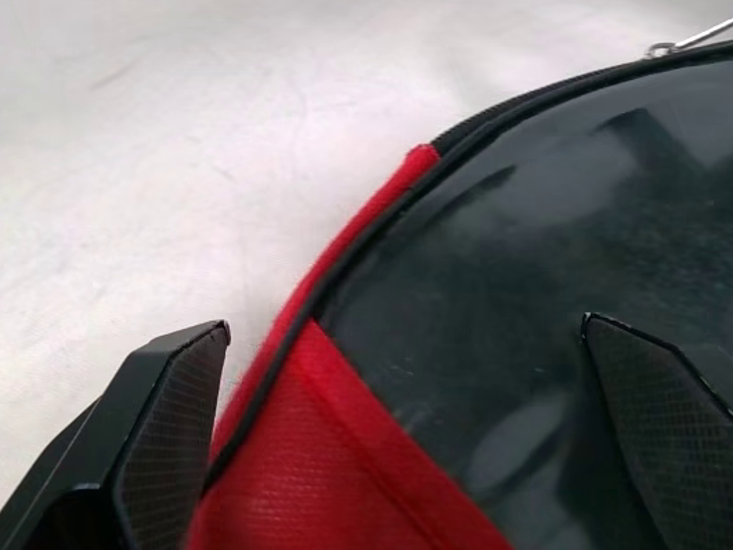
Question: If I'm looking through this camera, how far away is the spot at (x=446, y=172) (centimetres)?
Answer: 11.6 cm

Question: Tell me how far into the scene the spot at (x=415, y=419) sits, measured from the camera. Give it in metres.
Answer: 0.099 m

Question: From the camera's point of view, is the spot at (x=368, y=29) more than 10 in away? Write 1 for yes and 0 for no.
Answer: 0

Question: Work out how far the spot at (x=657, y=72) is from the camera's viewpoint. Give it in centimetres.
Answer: 13.4 cm

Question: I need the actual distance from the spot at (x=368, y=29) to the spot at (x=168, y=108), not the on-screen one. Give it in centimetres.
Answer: 7.0 cm

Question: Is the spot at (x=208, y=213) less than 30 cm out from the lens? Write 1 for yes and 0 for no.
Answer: 1

